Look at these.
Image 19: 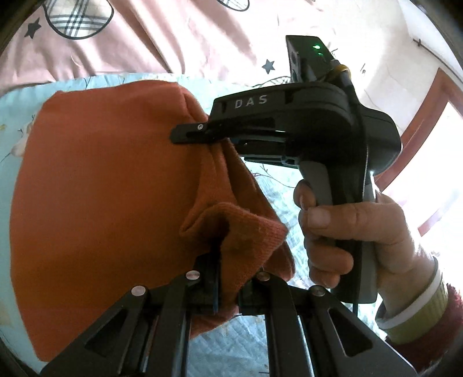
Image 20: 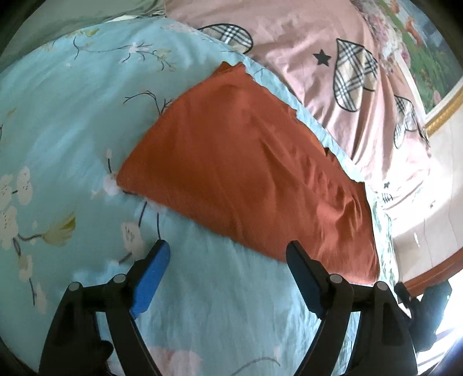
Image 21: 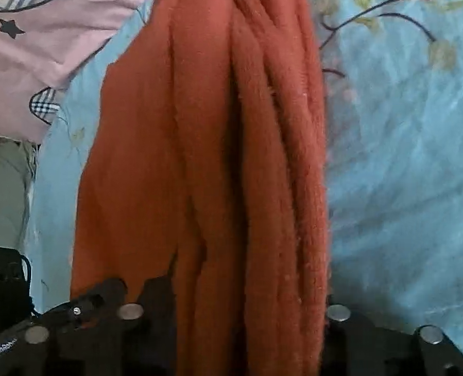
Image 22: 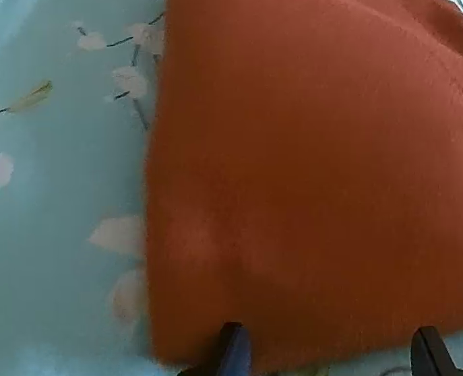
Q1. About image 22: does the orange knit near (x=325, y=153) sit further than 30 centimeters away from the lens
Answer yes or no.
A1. No

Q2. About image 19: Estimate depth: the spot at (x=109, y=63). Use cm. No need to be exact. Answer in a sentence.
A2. The spot at (x=109, y=63) sits 20 centimeters from the camera.

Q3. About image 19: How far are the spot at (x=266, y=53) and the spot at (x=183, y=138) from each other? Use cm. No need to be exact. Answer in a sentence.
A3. The estimated distance from the spot at (x=183, y=138) to the spot at (x=266, y=53) is 38 centimeters.

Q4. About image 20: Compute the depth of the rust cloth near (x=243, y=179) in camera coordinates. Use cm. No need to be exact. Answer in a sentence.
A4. The distance between the lens and the rust cloth near (x=243, y=179) is 17 centimeters.

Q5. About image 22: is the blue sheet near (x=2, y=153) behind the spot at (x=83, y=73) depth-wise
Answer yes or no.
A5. No

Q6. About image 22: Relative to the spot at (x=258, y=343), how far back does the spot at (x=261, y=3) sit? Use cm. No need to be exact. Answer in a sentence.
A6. Measured from the camera, the spot at (x=261, y=3) sits behind the spot at (x=258, y=343) by 8 centimeters.

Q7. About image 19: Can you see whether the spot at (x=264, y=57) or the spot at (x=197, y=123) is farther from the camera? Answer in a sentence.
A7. For the spot at (x=264, y=57) versus the spot at (x=197, y=123), the deeper object is the spot at (x=264, y=57).

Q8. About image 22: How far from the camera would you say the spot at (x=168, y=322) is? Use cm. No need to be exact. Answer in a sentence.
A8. Seen from the camera, the spot at (x=168, y=322) lies at a depth of 12 centimeters.

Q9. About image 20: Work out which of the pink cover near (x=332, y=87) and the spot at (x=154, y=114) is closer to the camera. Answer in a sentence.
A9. In the depth comparison of the pink cover near (x=332, y=87) and the spot at (x=154, y=114), the closer one is the spot at (x=154, y=114).

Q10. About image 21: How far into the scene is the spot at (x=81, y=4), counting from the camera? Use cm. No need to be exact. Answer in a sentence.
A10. The camera sees the spot at (x=81, y=4) at a depth of 28 centimeters.

